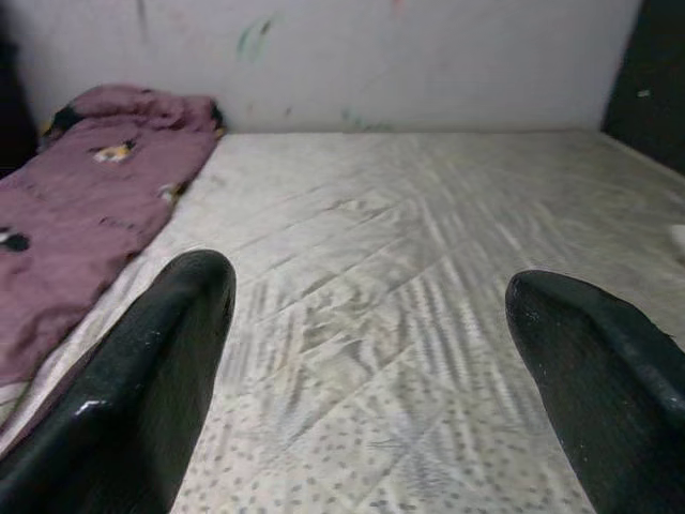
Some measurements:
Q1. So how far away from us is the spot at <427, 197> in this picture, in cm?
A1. 101.2 centimeters

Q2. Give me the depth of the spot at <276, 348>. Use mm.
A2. 605 millimeters

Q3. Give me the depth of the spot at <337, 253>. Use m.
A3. 0.808 meters

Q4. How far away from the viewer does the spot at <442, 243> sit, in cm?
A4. 84.1 centimeters

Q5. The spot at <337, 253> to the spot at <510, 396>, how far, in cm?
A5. 39.2 centimeters

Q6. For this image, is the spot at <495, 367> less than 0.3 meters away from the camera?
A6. nope

